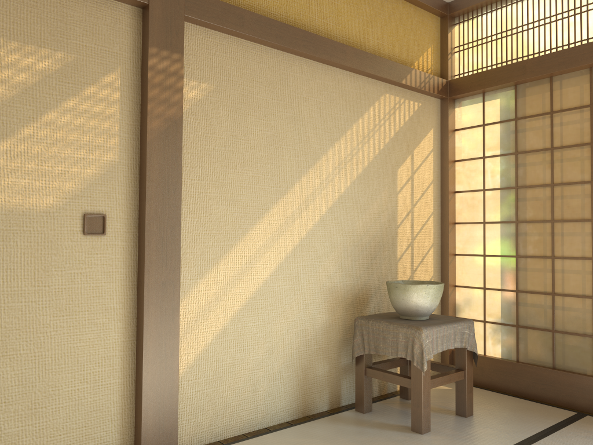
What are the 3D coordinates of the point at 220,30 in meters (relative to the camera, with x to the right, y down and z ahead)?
(-0.41, -1.05, 2.81)

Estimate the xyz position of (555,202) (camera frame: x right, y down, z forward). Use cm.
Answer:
(177, -14, 352)

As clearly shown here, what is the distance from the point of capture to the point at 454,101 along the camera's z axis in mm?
4139

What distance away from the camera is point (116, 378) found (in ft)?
7.99

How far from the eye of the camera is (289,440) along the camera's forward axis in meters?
2.76

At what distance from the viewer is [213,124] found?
2799 millimetres

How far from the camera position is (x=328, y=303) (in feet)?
10.9

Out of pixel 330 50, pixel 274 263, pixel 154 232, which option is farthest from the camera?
pixel 330 50

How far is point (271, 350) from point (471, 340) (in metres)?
1.23

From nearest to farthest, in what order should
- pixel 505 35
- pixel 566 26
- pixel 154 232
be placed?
pixel 154 232 → pixel 566 26 → pixel 505 35

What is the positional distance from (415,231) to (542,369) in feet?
4.19

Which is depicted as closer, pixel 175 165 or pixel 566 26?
pixel 175 165

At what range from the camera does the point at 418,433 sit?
2.87 meters

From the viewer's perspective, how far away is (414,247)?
3897 millimetres

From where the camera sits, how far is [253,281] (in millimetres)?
2943

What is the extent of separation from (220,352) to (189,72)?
59.4 inches

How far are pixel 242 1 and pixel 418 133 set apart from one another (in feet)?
5.61

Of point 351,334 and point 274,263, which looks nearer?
point 274,263

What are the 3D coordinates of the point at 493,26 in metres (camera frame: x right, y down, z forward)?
(1.50, -1.49, 3.91)

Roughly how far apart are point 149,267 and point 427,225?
2.32 m

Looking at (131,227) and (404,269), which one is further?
(404,269)

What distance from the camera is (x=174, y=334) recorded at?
254 cm

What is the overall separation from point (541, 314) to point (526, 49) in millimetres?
1890
